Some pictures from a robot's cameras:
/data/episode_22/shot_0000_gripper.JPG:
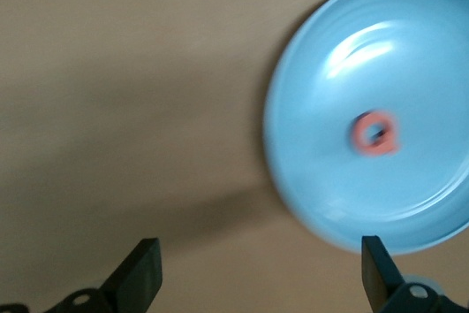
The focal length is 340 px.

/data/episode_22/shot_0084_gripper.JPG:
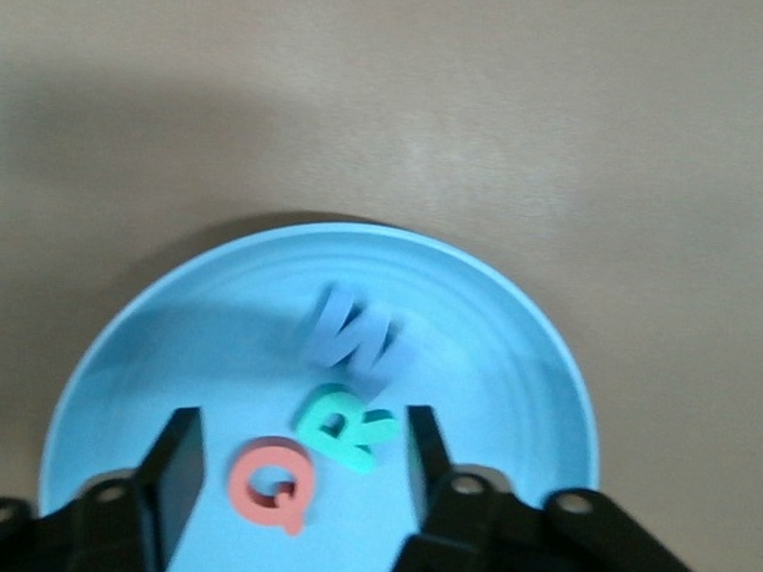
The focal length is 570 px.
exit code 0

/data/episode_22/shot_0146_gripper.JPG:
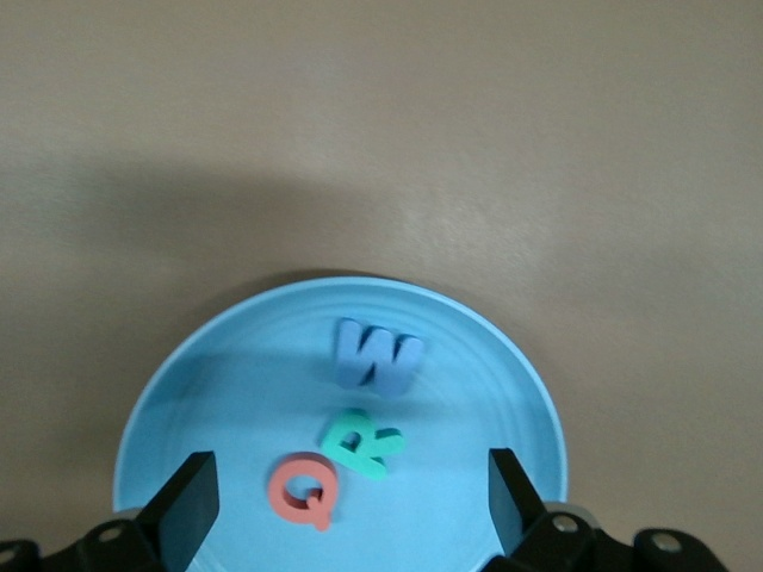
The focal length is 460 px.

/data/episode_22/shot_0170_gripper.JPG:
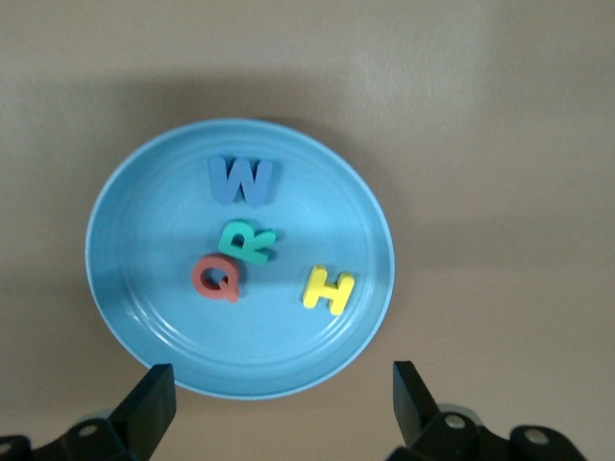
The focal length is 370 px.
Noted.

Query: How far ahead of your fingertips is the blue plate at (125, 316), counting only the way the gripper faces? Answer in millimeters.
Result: 90 millimetres
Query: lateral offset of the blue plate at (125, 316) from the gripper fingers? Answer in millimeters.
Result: Left 115 millimetres
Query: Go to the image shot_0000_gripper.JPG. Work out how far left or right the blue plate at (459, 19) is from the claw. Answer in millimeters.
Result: Right 137 millimetres
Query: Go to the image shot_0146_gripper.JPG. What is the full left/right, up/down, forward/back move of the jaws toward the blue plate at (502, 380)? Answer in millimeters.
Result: Right 66 millimetres, then up 11 millimetres, then forward 50 millimetres
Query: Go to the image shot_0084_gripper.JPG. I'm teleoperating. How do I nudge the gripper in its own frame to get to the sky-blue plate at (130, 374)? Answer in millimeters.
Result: Left 63 millimetres, then up 2 millimetres, then forward 37 millimetres
